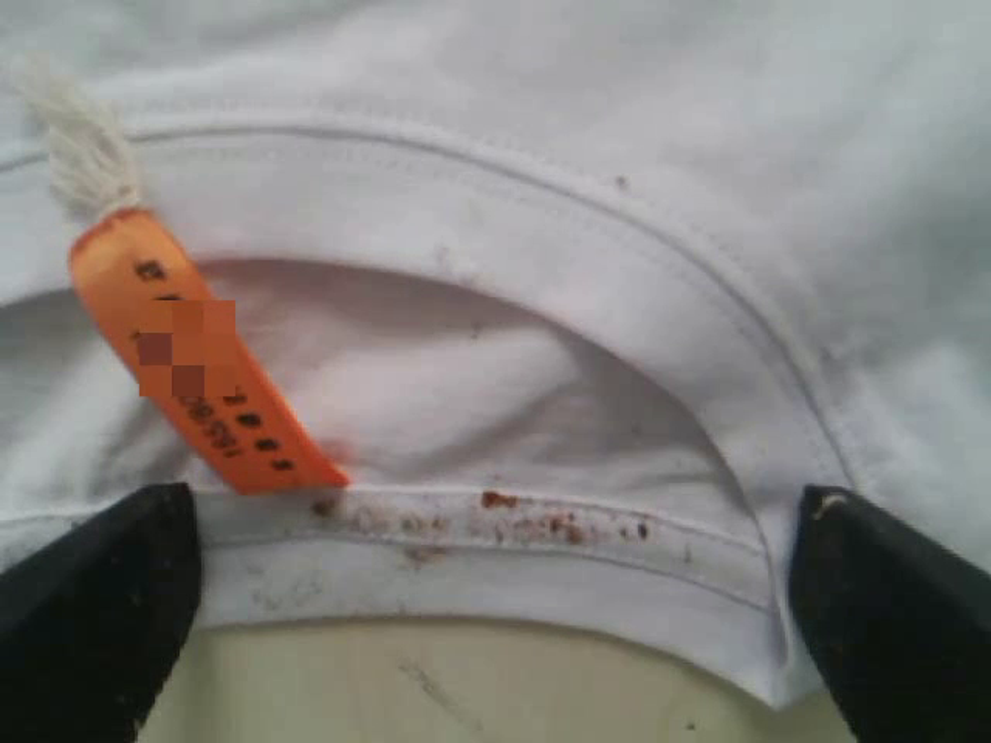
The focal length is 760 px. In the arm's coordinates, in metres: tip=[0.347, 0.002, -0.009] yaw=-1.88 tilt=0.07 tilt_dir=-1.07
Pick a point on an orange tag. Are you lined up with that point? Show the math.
Orange tag: pixel (192, 364)
Spot straight below the gripper: (501, 526)
Gap right in the image: about -0.043 m
Gap up in the image: about 0.032 m
Image right, in the arm's axes = (cos(yaw), sin(yaw)) = (cos(-1.88), sin(-1.88)) = (-0.304, -0.953)
Image up, in the arm's axes = (-sin(yaw), cos(yaw)) = (0.953, -0.304)
Move = gap right * image right + gap up * image up = -0.043 * (-0.304, -0.953) + 0.032 * (0.953, -0.304) = (0.044, 0.031) m
Target = tip + move = (0.347, 0.002) + (0.044, 0.031) = (0.391, 0.033) m
Length of the move = sqrt(0.044^2 + 0.031^2) = 0.054 m
Lined up (within 0.02 m)? 0.054 >= 0.02, so no
